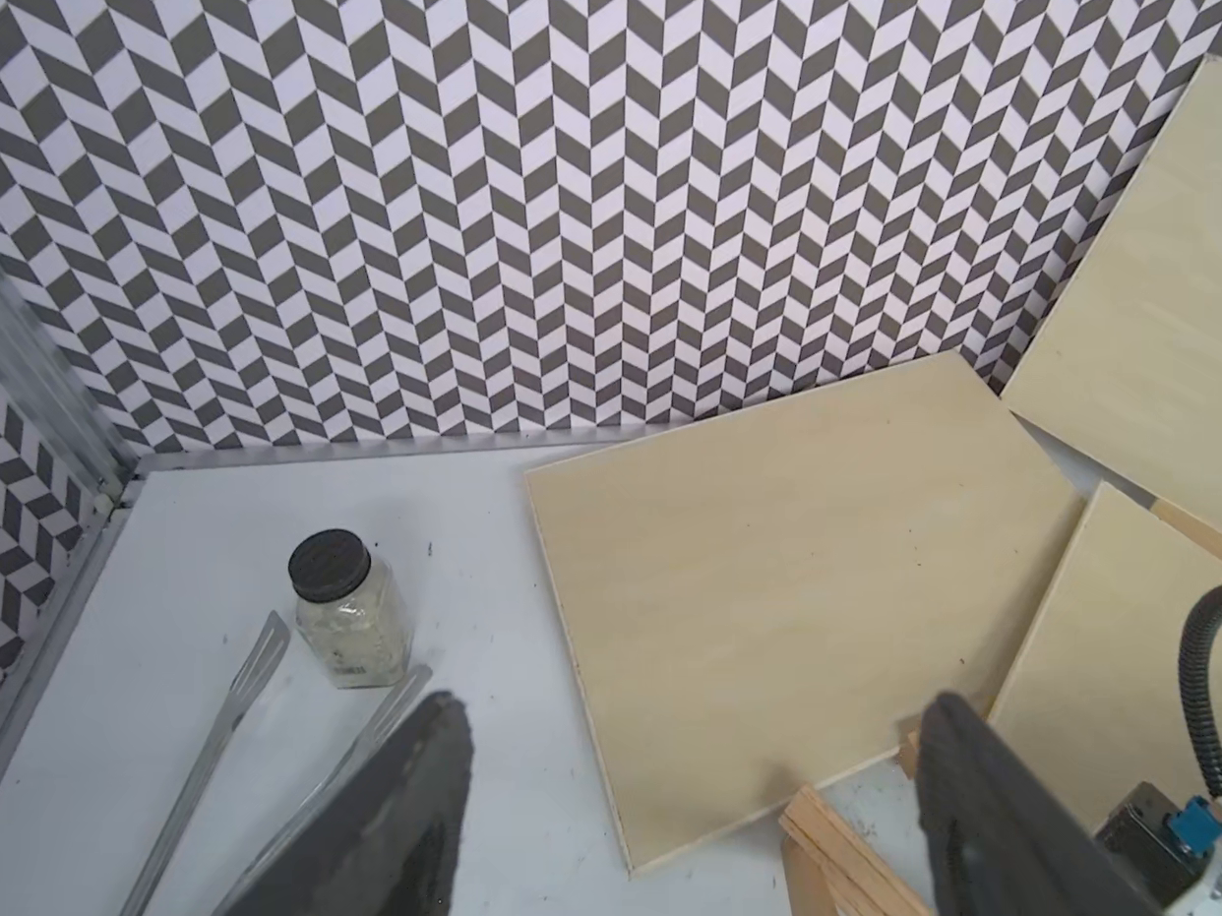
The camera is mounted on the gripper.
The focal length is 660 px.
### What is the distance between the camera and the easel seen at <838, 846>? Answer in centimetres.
37.5 cm from the camera.

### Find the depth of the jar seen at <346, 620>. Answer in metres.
Roughly 0.417 m.

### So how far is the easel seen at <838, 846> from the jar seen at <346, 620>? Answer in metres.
Around 0.318 m, point to point.

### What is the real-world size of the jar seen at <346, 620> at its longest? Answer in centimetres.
11.4 cm end to end.

